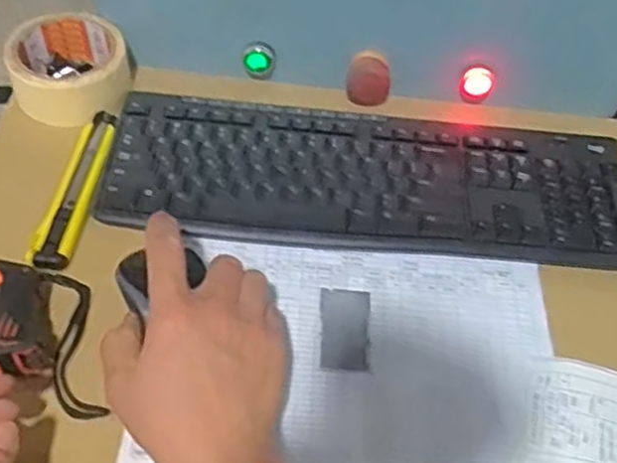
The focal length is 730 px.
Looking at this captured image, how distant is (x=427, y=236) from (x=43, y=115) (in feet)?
1.081

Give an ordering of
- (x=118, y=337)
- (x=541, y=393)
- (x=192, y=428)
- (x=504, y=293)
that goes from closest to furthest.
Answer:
(x=192, y=428) < (x=118, y=337) < (x=541, y=393) < (x=504, y=293)

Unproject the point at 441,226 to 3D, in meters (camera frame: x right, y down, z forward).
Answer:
(0.104, -0.004, 0.572)

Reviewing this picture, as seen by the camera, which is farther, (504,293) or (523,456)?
(504,293)

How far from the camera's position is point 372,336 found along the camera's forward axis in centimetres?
52.8

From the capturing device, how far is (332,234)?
1.866 feet

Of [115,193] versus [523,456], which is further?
[115,193]

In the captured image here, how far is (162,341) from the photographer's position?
0.407 meters

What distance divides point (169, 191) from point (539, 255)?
0.293 m

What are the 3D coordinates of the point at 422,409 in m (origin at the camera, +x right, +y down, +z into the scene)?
(0.078, 0.121, 0.495)

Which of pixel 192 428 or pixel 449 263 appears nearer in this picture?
pixel 192 428

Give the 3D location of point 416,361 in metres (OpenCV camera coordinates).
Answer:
(0.077, 0.092, 0.517)

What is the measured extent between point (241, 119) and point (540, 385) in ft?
1.046

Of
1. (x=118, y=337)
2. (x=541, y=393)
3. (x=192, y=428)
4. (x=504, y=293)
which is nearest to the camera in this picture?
(x=192, y=428)

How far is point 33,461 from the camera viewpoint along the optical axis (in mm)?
451

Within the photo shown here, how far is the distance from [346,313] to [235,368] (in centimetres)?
15.0

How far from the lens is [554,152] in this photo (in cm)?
63.0

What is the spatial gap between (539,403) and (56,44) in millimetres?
514

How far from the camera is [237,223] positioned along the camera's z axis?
0.562m

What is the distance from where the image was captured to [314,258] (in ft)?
1.843

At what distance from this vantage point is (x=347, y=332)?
1.737ft

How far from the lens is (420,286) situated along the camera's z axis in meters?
0.559

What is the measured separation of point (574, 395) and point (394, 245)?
17.0 centimetres
